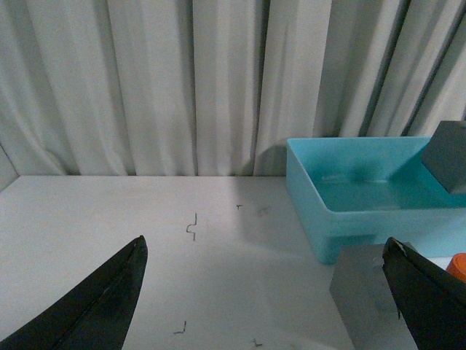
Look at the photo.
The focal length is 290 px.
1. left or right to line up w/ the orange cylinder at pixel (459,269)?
right
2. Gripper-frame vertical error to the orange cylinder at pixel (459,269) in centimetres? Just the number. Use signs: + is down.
18.1
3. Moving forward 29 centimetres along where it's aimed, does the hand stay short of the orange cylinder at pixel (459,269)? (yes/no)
no
